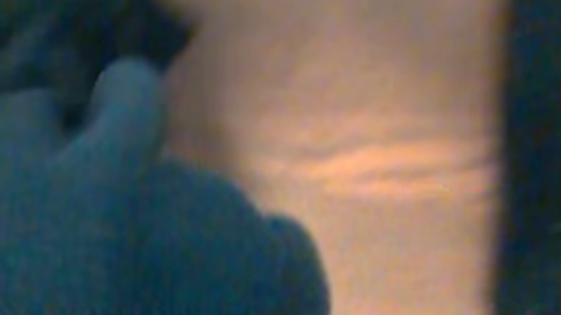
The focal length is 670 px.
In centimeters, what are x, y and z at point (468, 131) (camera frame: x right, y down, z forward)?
(12.3, -1.8, 49.5)

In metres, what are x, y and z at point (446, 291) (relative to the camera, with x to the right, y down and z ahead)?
(0.103, 0.086, 0.473)

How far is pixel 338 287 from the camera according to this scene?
461 millimetres

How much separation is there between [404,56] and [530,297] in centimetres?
17.3

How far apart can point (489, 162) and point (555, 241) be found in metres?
0.072

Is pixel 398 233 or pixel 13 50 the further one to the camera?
pixel 398 233

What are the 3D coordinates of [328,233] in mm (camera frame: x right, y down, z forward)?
(29, 50, 466)

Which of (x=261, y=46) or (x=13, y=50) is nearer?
(x=13, y=50)

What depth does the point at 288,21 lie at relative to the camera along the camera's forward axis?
486mm

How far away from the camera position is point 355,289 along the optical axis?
46.3cm

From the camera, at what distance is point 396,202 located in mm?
478

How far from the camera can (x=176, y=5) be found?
18.66 inches

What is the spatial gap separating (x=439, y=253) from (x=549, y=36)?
0.155m

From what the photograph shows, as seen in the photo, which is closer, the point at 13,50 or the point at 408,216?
the point at 13,50

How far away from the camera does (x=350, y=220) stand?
0.470 meters

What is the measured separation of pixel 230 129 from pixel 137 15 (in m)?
0.105

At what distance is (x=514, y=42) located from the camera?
0.492 meters

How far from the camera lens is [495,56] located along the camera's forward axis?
50.8cm

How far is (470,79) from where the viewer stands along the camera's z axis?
1.647 feet

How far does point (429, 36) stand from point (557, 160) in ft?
0.385

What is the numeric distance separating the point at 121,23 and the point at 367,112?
0.181 metres
